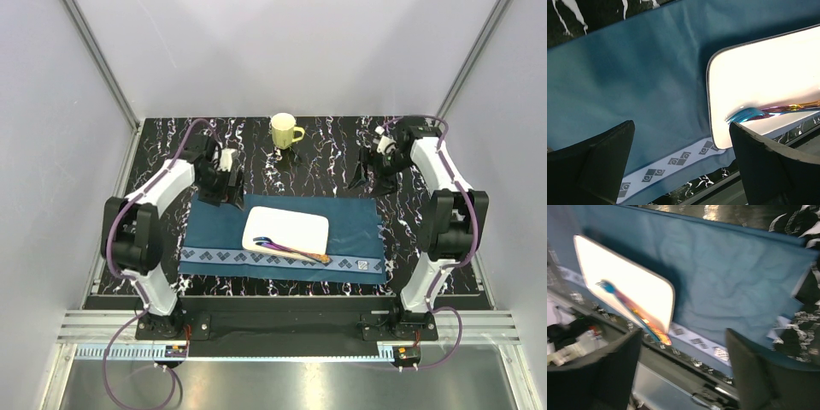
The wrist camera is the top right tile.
- Between the placemat @ (x=633, y=77) and the plate @ (x=765, y=81), which is nearer the lens?
= placemat
- i need the depth for the spot at pixel (x=700, y=109)
(Unit: m)
= 0.243
- Which of these two is further from the camera: the spot at pixel (x=745, y=16), the spot at pixel (x=663, y=181)?
= spot at pixel (x=663, y=181)
- From this vantage point, how far off is the spot at pixel (x=774, y=129) in m?
= 0.278
- How much distance separates the camera from the spot at pixel (x=592, y=21) in m?
= 0.154
- Tell me the distance from the viewpoint to the spot at pixel (x=769, y=176). (Unit: m)
= 0.082
- Let me know the depth of the spot at pixel (x=788, y=56). (Unit: m)
= 0.235
